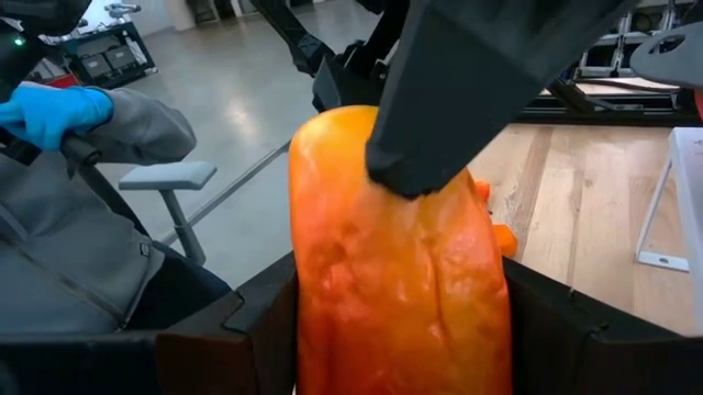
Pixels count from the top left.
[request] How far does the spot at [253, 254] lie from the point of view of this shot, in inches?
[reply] 69.1 in or so.
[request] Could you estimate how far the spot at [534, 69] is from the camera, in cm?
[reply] 6.1 cm.
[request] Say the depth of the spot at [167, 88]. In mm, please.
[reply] The depth is 4828 mm.
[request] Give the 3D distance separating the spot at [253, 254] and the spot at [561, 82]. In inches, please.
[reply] 60.7 in or so.
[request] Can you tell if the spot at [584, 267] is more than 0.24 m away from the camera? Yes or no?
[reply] Yes.
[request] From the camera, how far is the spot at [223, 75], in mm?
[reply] I'd say 4721 mm.
